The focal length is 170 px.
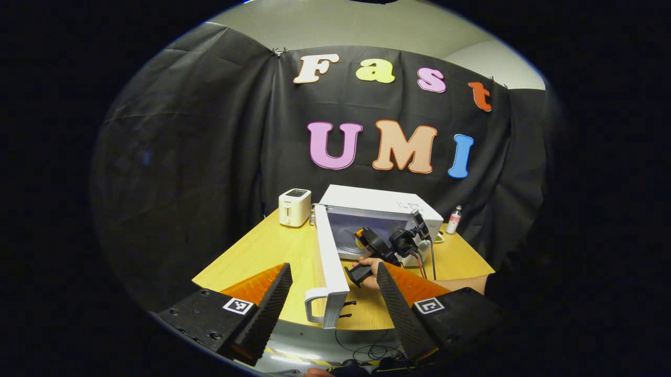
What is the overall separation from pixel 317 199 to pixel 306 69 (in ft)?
3.072

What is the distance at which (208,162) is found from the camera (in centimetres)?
56.2

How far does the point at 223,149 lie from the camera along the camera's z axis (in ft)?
2.068

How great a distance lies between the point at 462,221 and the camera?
0.845 metres

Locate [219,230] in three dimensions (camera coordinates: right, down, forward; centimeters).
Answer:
(-56.0, 21.3, 64.9)

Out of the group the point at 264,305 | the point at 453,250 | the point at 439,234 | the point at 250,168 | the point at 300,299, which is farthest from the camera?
the point at 250,168

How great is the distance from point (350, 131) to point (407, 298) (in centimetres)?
87.2

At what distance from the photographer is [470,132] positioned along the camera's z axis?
2.272 ft

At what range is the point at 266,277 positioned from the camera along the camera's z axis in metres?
0.108

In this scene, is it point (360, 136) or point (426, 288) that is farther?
point (360, 136)

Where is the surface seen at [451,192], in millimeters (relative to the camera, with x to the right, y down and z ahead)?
(677, 11, 816)

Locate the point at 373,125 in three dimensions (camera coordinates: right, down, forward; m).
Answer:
(0.199, -0.392, 0.805)

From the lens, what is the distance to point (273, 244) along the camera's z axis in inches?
23.30

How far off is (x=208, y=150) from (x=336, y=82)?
78.2cm

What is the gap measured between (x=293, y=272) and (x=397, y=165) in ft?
2.412

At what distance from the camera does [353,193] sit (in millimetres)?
623

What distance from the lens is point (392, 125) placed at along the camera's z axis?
0.775 m

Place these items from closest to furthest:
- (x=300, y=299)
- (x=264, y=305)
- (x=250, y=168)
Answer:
(x=264, y=305), (x=300, y=299), (x=250, y=168)

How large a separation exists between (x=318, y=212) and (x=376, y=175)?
0.523 meters

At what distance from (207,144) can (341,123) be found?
0.680m

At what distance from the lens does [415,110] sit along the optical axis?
728 mm

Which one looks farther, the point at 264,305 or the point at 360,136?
the point at 360,136
